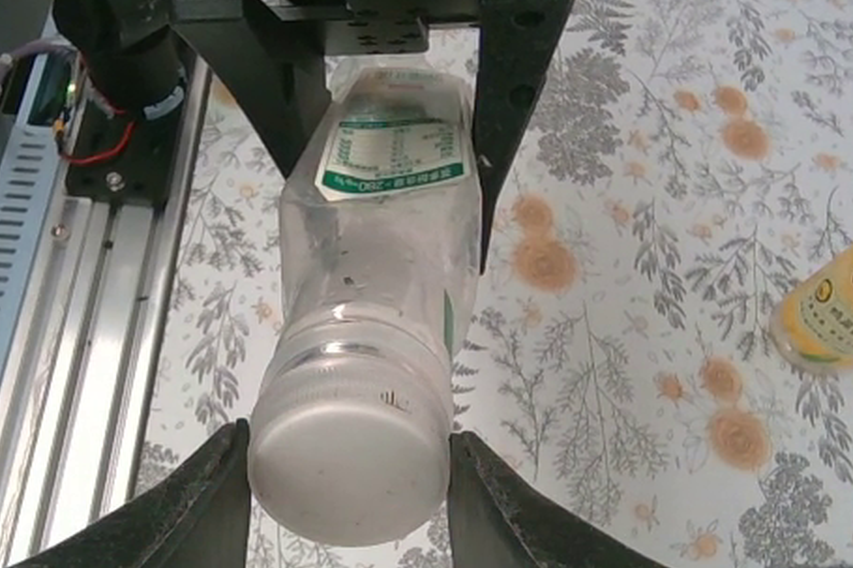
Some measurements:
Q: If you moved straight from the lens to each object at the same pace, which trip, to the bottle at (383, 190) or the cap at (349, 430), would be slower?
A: The bottle.
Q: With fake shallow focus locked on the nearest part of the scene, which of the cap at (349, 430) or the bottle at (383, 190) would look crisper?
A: The cap.
